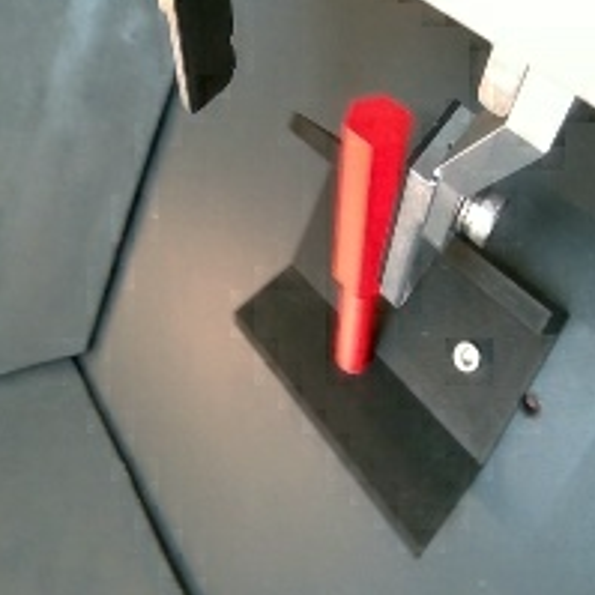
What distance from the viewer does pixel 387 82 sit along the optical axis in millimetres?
236

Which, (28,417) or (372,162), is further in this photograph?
(28,417)

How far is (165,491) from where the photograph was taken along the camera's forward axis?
32.7 cm

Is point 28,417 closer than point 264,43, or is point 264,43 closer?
point 264,43

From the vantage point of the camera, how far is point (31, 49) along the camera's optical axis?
31.1 centimetres

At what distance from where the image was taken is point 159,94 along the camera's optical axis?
32.5 centimetres

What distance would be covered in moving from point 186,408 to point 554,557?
0.708 ft

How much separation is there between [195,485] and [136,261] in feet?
0.445

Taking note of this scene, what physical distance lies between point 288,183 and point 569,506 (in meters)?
0.176

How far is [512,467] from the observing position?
200mm

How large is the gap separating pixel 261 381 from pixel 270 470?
0.039 metres

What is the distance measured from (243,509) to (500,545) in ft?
0.473

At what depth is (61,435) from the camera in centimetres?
36.1

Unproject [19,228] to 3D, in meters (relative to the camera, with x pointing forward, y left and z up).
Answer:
(0.346, 0.216, 0.040)

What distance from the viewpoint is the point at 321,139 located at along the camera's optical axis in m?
0.200

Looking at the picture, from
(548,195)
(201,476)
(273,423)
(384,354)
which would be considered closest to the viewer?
(548,195)

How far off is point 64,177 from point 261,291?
0.191 meters

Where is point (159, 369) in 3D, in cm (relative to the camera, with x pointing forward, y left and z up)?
(33.4, 9.9, -3.9)

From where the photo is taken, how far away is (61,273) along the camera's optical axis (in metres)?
0.358

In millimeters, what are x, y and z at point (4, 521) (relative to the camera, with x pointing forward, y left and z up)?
(330, 212, -122)

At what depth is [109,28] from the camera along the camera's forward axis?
0.310 meters

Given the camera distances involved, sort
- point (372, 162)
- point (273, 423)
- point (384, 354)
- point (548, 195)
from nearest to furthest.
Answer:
point (372, 162) → point (548, 195) → point (384, 354) → point (273, 423)

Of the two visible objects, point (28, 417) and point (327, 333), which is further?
point (28, 417)
